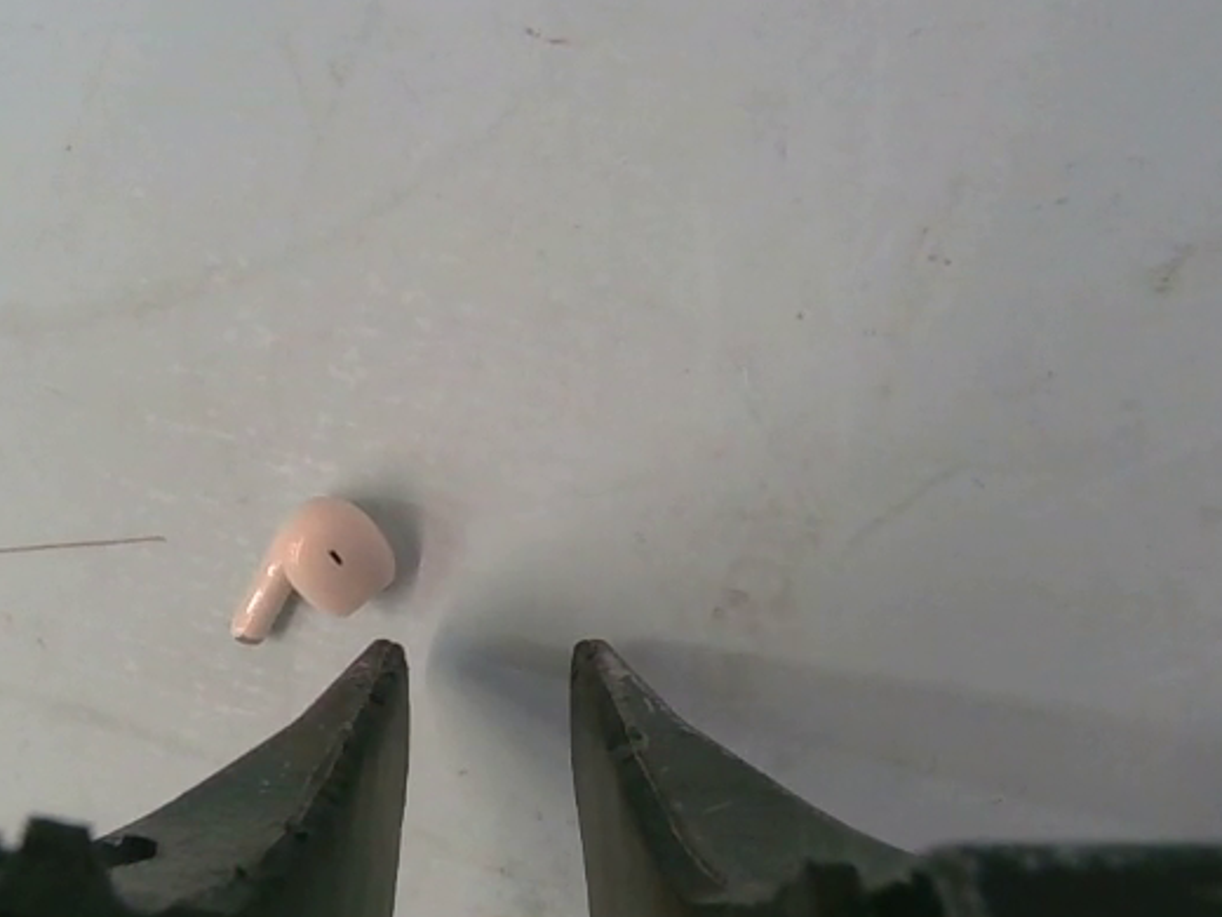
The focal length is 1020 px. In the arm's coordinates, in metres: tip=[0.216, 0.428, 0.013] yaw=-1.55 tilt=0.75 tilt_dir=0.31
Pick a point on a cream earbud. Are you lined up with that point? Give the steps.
Cream earbud: pixel (332, 563)
Going straight down, the gripper lands at: (495, 650)
Error right in the image ~ -0.023 m
Error up in the image ~ 0.013 m
Image right, in the arm's axes = (cos(yaw), sin(yaw)) = (cos(-1.55), sin(-1.55)) = (0.021, -1.000)
Image up, in the arm's axes = (-sin(yaw), cos(yaw)) = (1.000, 0.021)
Move = error right * image right + error up * image up = -0.023 * (0.021, -1.000) + 0.013 * (1.000, 0.021) = (0.013, 0.023) m
Target = tip + move = (0.216, 0.428) + (0.013, 0.023) = (0.229, 0.451) m
Length of the move = sqrt(0.013**2 + 0.023**2) = 0.026 m
Lined up (within 0.02 m)? 0.026 >= 0.02, so no
